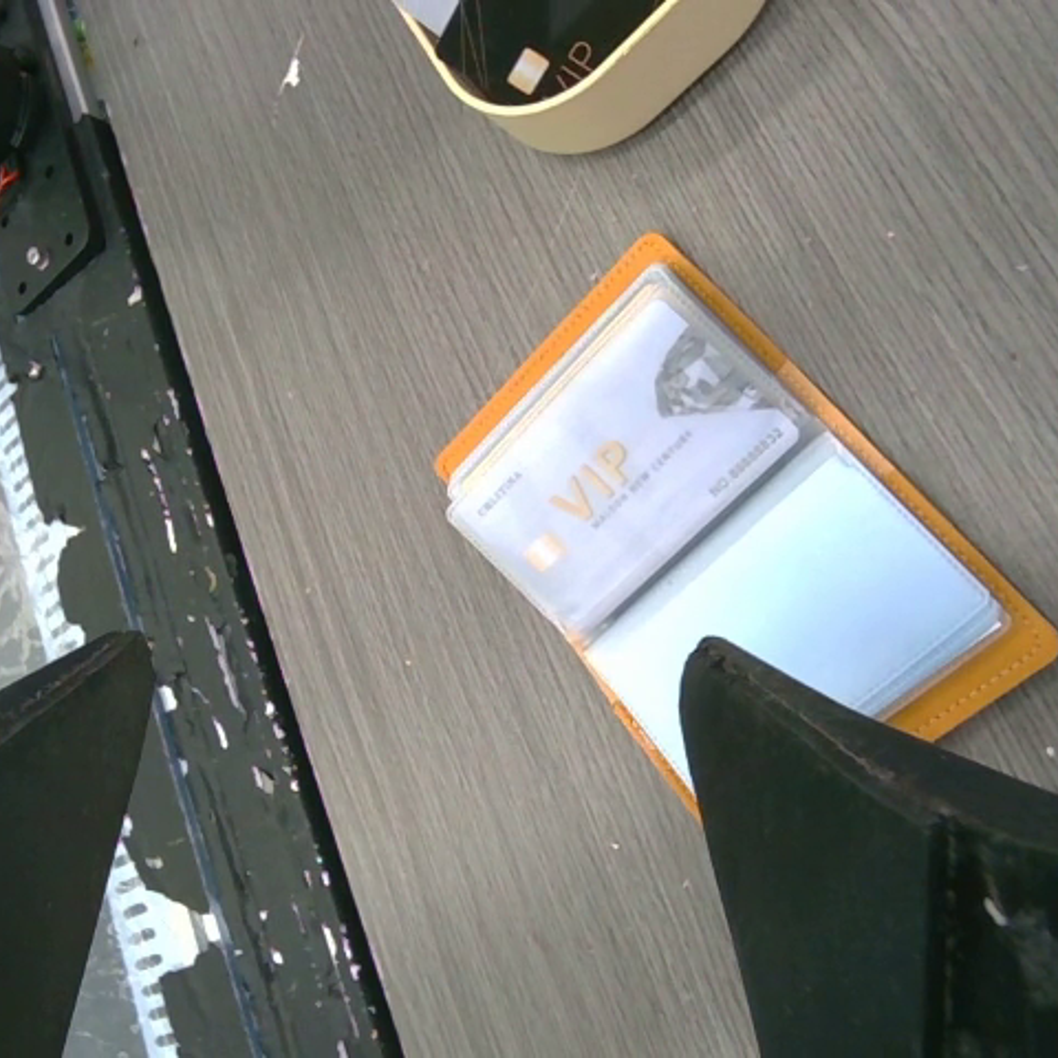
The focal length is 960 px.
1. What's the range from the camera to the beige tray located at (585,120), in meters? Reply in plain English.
Seen from the camera, the beige tray located at (585,120) lies at a depth of 0.272 meters.
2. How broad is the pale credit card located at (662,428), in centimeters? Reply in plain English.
Edge to edge, the pale credit card located at (662,428) spans 5.6 centimeters.
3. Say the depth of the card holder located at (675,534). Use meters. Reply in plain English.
Along the camera's viewing axis, the card holder located at (675,534) is 0.268 meters out.
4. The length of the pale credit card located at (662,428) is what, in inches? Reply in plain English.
At full length, the pale credit card located at (662,428) measures close to 3.6 inches.
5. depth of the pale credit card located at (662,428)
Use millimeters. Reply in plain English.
The camera is separated from the pale credit card located at (662,428) by 263 millimeters.
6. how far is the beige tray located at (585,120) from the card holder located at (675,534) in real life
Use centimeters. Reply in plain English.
From the card holder located at (675,534) to the beige tray located at (585,120) it is 12.1 centimeters.
